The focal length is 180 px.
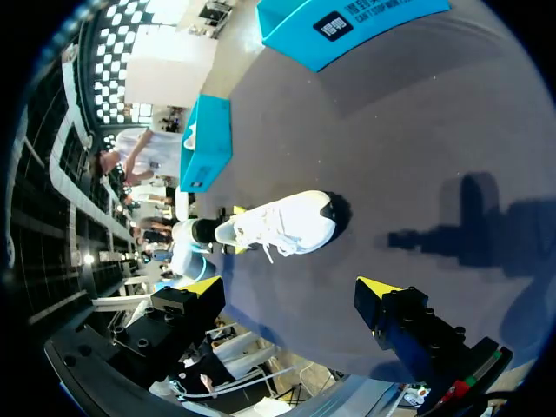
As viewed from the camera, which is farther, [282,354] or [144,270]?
[144,270]

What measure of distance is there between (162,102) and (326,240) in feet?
21.557

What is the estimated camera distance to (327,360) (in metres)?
0.316

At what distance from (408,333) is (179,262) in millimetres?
635

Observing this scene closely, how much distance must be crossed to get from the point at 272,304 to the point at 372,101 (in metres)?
0.522

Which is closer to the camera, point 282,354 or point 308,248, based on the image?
point 308,248

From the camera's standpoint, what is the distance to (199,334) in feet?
0.228

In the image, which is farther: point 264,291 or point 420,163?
point 264,291

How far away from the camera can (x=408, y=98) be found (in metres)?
0.185

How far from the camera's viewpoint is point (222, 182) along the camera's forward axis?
0.671 meters

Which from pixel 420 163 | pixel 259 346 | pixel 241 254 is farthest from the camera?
pixel 259 346

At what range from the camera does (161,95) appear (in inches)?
143.46

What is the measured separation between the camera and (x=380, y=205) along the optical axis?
9.55 inches

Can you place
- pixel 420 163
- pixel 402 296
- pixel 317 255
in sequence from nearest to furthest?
pixel 402 296 → pixel 420 163 → pixel 317 255

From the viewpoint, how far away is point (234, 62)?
250.7 centimetres

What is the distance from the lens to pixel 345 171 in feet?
0.929

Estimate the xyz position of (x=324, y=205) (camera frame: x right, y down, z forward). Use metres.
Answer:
(0.049, -0.012, 0.260)

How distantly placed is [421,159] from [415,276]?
16.0 cm

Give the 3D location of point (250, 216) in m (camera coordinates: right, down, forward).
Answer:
(-0.075, 0.006, 0.339)

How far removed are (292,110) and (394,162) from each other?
260mm

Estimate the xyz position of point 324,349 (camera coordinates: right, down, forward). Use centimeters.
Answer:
(7.7, 30.7, 32.4)

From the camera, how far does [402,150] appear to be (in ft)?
0.683

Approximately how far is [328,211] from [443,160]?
7.18 inches
